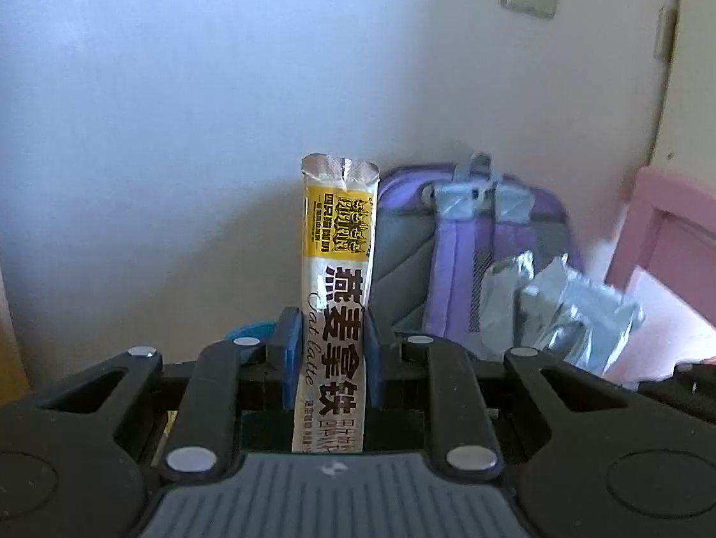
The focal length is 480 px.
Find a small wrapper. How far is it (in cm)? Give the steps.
Pixel: (338, 232)
Opposite edges: (301, 302), (367, 305)
Size in the image = √((367 - 301)² + (305 - 302)²) = 66 px
True size ≈ 2.0 cm
Distance = focal length · true size / size in the image = 480 · 2.0 / 66 = 14.5 cm
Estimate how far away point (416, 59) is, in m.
0.584
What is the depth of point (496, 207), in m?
0.572
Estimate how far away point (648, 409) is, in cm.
6.3
